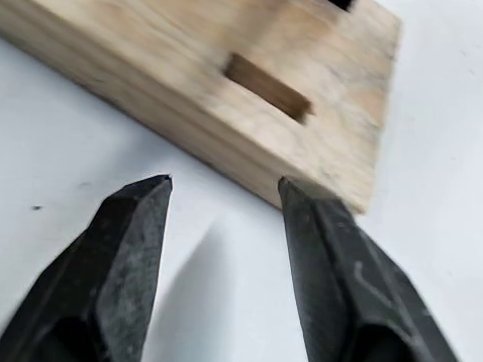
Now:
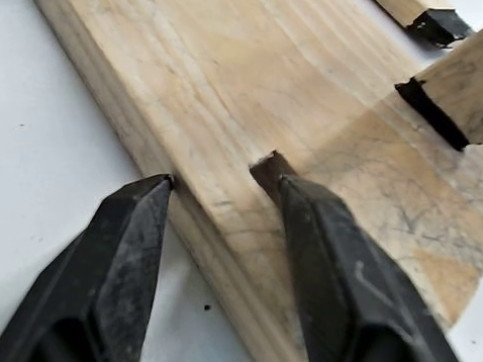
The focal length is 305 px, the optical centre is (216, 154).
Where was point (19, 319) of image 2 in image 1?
on the gripper
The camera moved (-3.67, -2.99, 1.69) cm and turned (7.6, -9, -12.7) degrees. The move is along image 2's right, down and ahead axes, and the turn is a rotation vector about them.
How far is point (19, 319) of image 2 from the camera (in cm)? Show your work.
Same point in image 1: it moves with the camera, so can't triangulate
Depth ~ 5.5 cm
